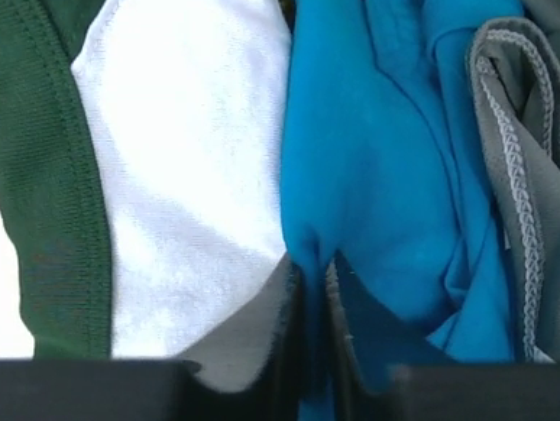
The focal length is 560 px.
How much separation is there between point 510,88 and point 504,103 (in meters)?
0.018

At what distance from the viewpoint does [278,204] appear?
0.460 feet

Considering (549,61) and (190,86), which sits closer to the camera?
(190,86)

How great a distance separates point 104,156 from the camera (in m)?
0.140

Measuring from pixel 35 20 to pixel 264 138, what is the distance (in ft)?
0.197

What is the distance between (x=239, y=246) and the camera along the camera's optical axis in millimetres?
140

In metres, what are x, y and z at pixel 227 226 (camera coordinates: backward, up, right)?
(-0.141, -0.004, -0.013)

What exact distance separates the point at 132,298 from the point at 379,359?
0.077 metres

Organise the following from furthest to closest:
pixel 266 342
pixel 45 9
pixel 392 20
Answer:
pixel 392 20
pixel 45 9
pixel 266 342

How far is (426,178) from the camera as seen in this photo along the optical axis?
0.511 ft

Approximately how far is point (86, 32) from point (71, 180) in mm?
36

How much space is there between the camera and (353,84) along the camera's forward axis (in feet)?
0.507

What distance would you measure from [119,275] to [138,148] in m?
0.032

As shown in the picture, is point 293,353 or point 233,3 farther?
point 233,3

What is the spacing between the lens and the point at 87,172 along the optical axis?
138mm

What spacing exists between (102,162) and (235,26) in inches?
1.90

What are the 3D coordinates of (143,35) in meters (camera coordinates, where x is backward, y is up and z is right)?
(-0.142, 0.044, -0.034)

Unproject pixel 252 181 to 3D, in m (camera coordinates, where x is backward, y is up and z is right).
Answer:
(-0.141, 0.007, -0.007)

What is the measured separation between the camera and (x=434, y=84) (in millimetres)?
170

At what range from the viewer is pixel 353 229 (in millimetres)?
147

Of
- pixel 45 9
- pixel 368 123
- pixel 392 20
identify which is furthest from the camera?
pixel 392 20

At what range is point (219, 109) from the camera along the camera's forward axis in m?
0.143

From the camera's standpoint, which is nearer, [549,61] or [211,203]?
[211,203]
